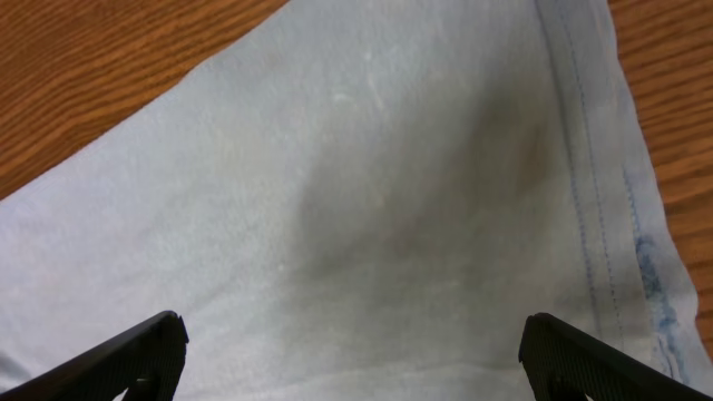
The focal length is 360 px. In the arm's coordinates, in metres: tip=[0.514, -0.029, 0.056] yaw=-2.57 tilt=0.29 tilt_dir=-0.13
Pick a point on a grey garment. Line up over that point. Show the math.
Grey garment: pixel (374, 194)
Spot straight below the gripper: (385, 249)
Offset right in the image ≈ -0.005 m
Offset up in the image ≈ 0.023 m
Image right, in the arm's axes = (cos(yaw), sin(yaw)) = (cos(-2.57), sin(-2.57)) = (-0.841, -0.541)
Image up, in the arm's axes = (-sin(yaw), cos(yaw)) = (0.541, -0.841)
Move = offset right * image right + offset up * image up = -0.005 * (-0.841, -0.541) + 0.023 * (0.541, -0.841) = (0.017, -0.017) m
Target = tip + move = (0.514, -0.029) + (0.017, -0.017) = (0.531, -0.046) m
Length of the move = sqrt(0.017^2 + (-0.017)^2) = 0.024 m
Lined up before moving (within 0.02 m)? 0.024 >= 0.02, so no
